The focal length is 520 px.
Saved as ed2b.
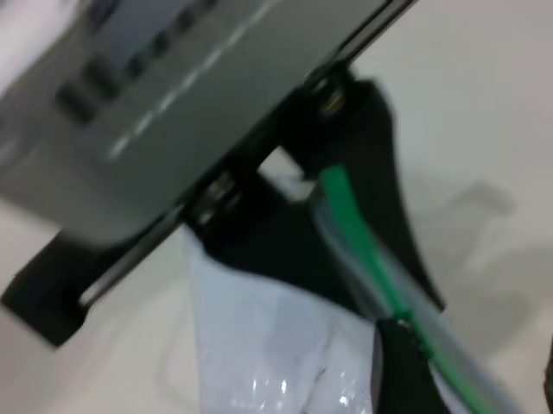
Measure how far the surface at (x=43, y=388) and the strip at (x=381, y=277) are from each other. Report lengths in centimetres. Around 33.4cm.
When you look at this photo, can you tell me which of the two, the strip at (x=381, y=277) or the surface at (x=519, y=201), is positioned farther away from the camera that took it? the surface at (x=519, y=201)
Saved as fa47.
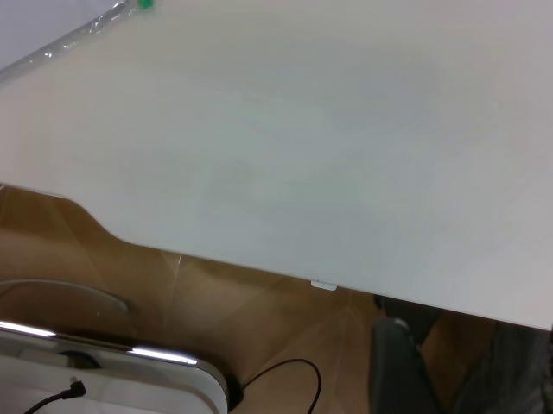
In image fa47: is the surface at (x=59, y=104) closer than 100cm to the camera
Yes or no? yes
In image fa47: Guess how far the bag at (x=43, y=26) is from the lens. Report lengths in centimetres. Somewhere near 43.0cm.
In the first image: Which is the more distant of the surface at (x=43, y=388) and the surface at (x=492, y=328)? The surface at (x=43, y=388) is farther.
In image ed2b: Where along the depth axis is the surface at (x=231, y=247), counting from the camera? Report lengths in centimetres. Somewhere near 13.3cm.
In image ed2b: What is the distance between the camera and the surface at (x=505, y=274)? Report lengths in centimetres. 28.4cm from the camera.
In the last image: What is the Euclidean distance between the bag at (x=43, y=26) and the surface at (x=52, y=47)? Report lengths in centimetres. It comes to 2.0cm.
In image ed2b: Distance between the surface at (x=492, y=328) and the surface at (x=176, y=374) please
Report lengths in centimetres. About 19.2cm apart.
